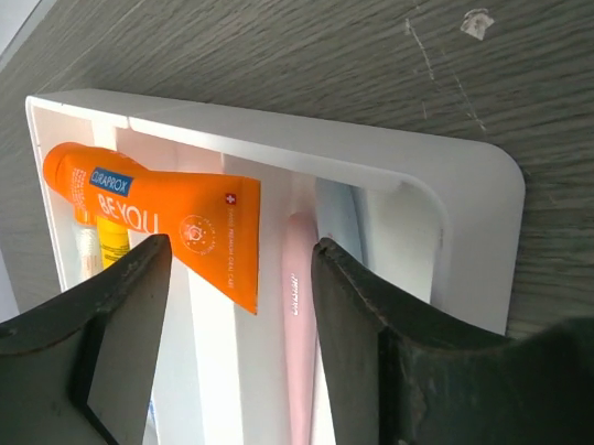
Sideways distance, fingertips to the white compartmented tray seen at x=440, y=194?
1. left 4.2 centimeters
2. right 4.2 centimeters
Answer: 2
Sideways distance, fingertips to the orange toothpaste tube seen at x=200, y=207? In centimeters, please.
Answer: left 1.3 centimeters
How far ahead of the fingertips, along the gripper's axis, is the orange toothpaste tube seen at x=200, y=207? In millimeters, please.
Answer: 14 millimeters
